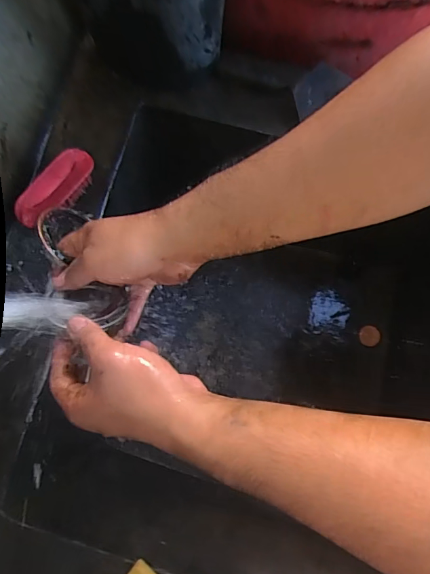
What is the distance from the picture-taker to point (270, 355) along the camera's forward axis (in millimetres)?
1045

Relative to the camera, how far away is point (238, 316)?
3.495 ft

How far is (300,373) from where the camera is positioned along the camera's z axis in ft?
3.340

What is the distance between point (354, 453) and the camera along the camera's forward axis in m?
0.236

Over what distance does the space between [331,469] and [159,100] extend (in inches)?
22.64

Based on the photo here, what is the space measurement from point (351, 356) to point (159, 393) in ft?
2.690

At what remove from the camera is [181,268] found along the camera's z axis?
13.64 inches

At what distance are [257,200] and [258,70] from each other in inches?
16.86

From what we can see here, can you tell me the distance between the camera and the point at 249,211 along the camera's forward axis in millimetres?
295

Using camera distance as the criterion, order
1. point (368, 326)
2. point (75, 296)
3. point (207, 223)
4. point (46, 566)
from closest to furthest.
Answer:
1. point (207, 223)
2. point (75, 296)
3. point (46, 566)
4. point (368, 326)

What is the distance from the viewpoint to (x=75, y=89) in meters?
0.658

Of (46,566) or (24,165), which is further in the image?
(24,165)

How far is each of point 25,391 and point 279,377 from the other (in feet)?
2.047

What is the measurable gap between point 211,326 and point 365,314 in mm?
379

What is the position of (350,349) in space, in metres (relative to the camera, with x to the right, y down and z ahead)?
(0.329, 0.151, 1.020)

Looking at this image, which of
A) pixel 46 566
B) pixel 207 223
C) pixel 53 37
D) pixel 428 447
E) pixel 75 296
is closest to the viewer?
pixel 428 447

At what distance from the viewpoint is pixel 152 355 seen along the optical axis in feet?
1.018

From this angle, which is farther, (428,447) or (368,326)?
(368,326)

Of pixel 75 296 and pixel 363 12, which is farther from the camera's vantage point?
pixel 363 12

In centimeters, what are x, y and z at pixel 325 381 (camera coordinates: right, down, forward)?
(26.4, 22.7, 100.5)

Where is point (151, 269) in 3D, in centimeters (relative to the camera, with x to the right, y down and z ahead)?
(-5.0, -1.4, 33.1)

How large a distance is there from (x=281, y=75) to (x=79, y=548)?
0.699m

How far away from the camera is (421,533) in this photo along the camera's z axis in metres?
0.205
